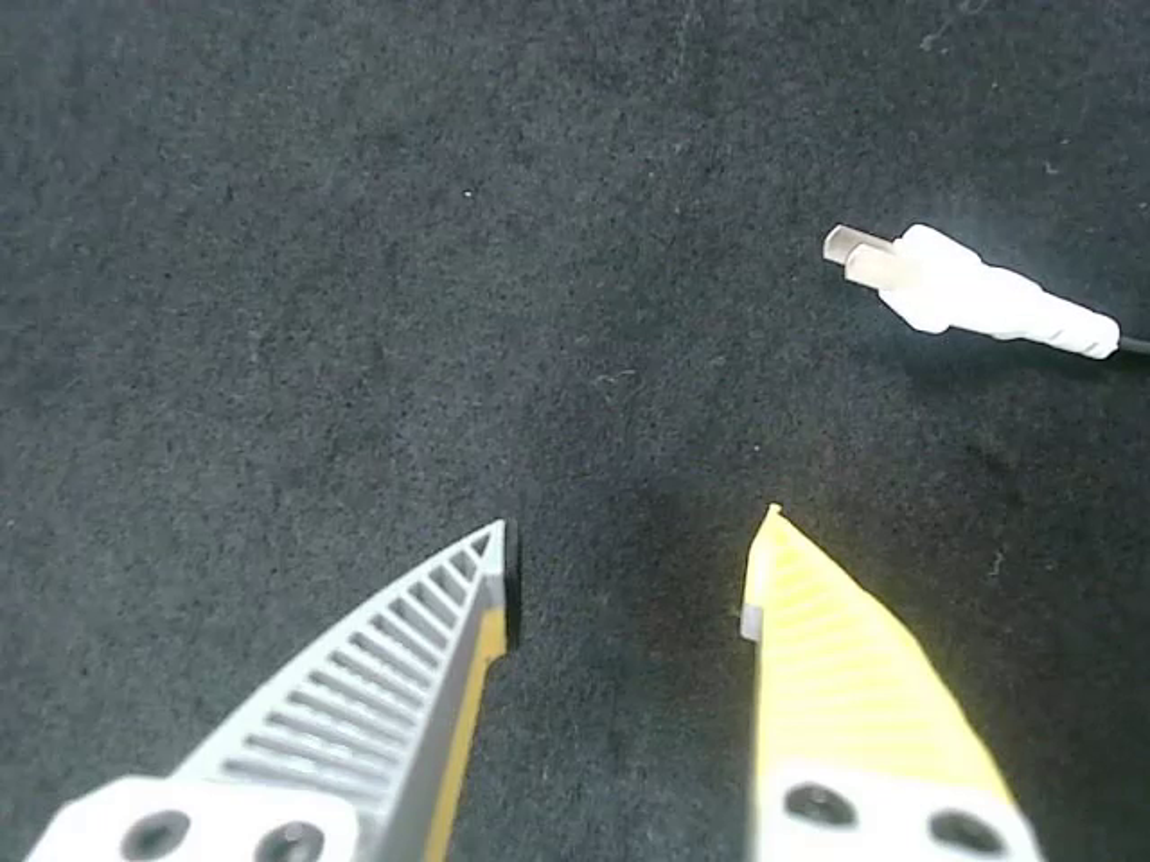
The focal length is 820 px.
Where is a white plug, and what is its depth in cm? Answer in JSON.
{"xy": [928, 277], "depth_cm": 14.4}
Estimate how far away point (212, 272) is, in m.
0.16
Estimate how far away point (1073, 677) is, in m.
0.15
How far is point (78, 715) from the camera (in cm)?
15.8
